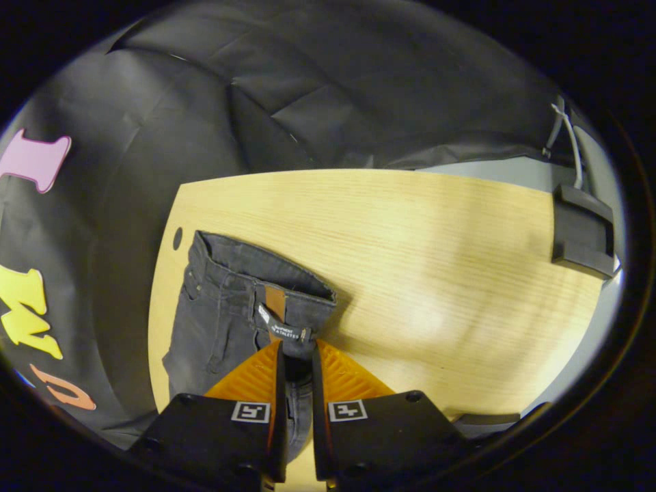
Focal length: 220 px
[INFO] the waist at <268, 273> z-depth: 19 cm
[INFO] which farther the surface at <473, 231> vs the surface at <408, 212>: The surface at <408, 212>
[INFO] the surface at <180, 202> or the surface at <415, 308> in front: The surface at <415, 308>
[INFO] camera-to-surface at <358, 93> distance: 53 cm
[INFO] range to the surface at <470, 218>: 13 cm
